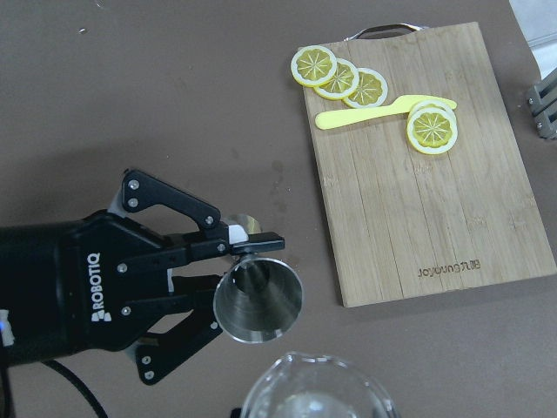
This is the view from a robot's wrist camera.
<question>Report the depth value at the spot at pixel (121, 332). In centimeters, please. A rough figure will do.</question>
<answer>It's about 22 cm away.</answer>
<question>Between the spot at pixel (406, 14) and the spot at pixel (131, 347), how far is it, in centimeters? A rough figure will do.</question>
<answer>Approximately 52 cm.</answer>
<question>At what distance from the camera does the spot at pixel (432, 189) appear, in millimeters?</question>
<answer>464 mm.</answer>
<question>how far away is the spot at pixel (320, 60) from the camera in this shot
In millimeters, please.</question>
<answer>About 495 mm from the camera.</answer>
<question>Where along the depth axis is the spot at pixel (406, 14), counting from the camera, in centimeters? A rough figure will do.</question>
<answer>I'd estimate 54 cm.</answer>
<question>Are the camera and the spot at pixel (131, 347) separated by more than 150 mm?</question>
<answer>yep</answer>
